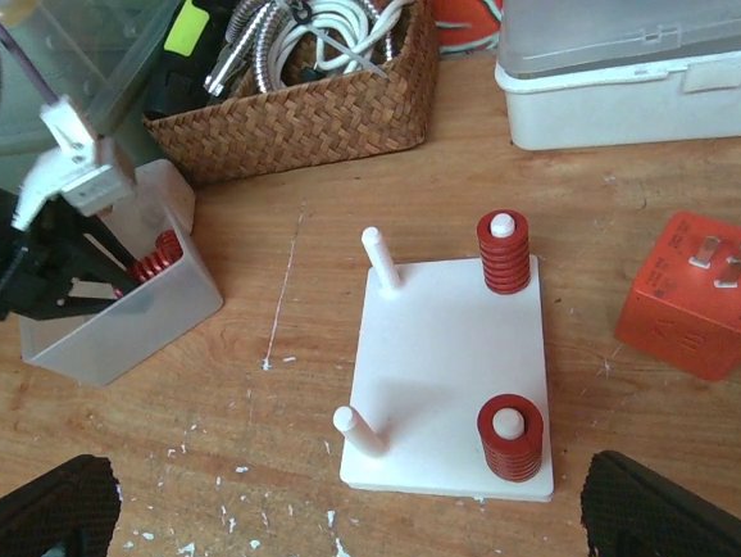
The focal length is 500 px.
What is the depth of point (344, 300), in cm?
38.9
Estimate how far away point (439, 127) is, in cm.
46.1
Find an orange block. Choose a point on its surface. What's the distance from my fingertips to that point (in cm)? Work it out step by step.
Where the fingertips would meet: at (349, 477), depth ≈ 9.6 cm
Orange block: at (691, 304), depth ≈ 24.4 cm
Ahead = object depth - fingertip depth = 24.4 - 9.6 = 14.8 cm
Right of the fingertips ≈ 17.1 cm
Down from the fingertips ≈ -3.3 cm
Distance = √(ahead² + right² + down²) = √(14.8² + 17.1² + (-3.3)²) = 22.9 cm
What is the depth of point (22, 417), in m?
0.432
